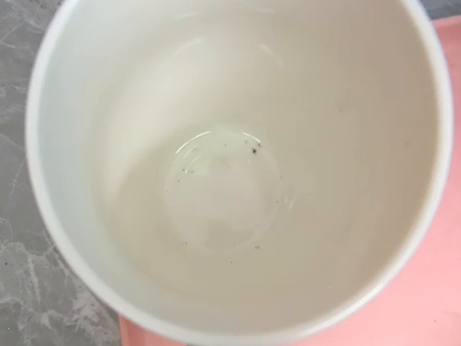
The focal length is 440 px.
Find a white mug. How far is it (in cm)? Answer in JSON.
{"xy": [211, 25], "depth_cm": 11.7}
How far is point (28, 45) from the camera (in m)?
0.20
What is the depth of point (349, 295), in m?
0.08
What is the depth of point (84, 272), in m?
0.09
